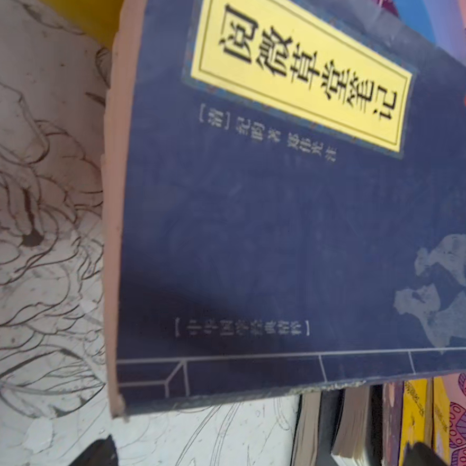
From which side should air be blown at the top book to move it away from the photo's middle, right or left?
Left.
Reading the photo left to right like a line of English text, do you come to the yellow cover at [418, 397] before or after the photo's centre?
After.
Suppose the picture is shown in a mirror. Does the top book then appear on the right?
No.
